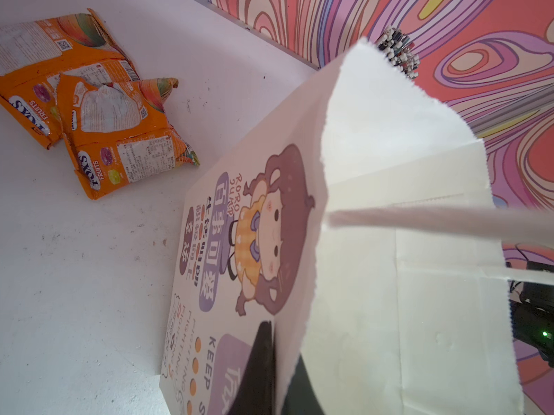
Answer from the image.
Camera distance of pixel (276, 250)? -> 98 millimetres
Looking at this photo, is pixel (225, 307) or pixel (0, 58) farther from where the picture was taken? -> pixel (0, 58)
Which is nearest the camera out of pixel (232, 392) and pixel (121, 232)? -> pixel (232, 392)
